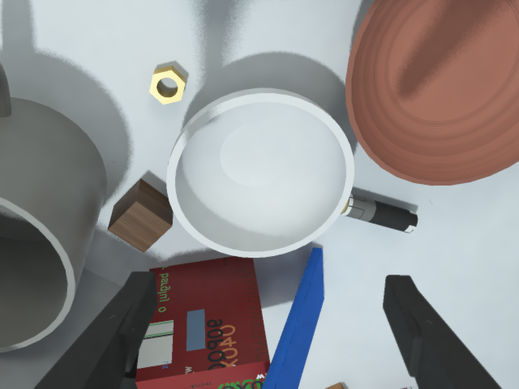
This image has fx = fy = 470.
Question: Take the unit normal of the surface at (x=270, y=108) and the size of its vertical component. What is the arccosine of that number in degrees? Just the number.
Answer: 37

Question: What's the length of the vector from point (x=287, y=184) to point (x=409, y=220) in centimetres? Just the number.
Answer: 8.1

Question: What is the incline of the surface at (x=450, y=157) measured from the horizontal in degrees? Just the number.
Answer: 44

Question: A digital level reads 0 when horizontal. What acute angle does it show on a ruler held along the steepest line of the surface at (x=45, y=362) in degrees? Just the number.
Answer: 90

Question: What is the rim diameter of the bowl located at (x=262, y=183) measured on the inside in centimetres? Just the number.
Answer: 8.8

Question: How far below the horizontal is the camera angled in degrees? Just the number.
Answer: 58

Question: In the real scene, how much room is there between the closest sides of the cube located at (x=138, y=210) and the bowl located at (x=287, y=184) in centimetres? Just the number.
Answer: 0.9

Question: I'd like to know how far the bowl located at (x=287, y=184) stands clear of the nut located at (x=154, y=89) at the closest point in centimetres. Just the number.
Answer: 1.3

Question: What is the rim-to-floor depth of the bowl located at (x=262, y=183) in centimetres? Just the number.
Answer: 3.2

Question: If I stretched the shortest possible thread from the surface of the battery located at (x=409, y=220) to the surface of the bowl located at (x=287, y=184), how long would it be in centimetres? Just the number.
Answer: 1.8

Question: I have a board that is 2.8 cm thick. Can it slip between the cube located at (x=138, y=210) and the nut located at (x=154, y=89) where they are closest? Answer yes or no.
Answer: Yes

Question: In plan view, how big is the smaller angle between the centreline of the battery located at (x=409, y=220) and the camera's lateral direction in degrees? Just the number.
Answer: 21

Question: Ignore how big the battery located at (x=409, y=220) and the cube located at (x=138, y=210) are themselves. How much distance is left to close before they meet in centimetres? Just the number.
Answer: 10.0

